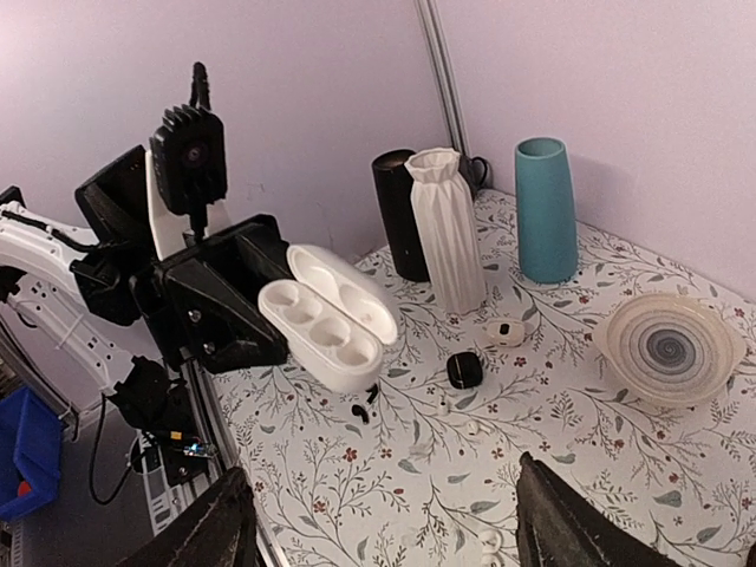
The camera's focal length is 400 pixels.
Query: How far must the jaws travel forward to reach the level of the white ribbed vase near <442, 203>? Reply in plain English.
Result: The axial distance from the jaws to the white ribbed vase near <442, 203> is 42.4cm.
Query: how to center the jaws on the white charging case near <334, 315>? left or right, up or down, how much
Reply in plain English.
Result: In the plane at right angles to the fingers, the tool must move to align with the white charging case near <334, 315> by 1.9cm to the left and 0.5cm up.
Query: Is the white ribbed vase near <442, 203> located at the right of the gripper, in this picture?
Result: Yes
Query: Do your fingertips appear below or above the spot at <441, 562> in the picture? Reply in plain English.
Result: In the picture, the fingertips are above the spot at <441, 562>.
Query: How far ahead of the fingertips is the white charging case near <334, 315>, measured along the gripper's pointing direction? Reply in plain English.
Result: The white charging case near <334, 315> lies ahead of the gripper tips, along the gripper axis, by 7.9cm.
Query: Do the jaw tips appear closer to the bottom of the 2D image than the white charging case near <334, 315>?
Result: Yes.
